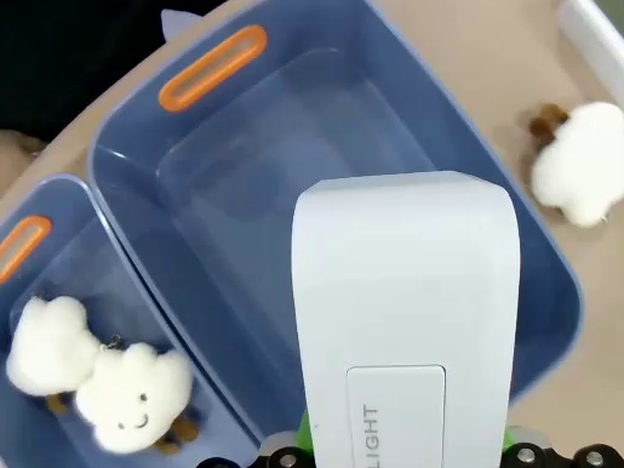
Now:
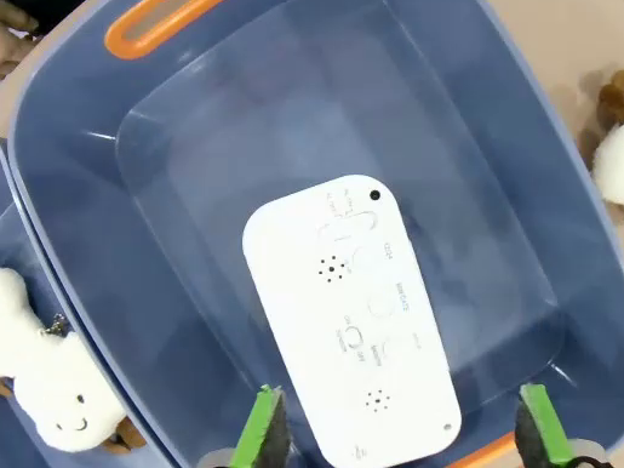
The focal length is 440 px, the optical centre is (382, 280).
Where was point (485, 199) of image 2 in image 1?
hidden
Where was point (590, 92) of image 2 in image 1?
[524, 126]
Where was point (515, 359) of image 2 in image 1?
hidden
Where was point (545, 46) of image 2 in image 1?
[489, 95]
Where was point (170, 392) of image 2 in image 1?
[233, 371]
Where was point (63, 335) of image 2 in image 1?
[124, 348]
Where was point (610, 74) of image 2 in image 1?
[537, 109]
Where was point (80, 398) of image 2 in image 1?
[143, 396]
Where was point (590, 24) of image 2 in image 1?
[523, 72]
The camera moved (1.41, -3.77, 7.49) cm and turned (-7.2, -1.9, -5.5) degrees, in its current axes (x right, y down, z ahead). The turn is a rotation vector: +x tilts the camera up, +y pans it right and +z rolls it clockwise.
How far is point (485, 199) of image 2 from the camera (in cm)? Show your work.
Match in image 1: hidden, so can't triangulate
Estimated depth: about 23.2 cm
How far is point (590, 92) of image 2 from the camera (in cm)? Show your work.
Match in image 1: (524, 126)
Lens distortion: too large to triangulate
Estimated depth: about 23.1 cm
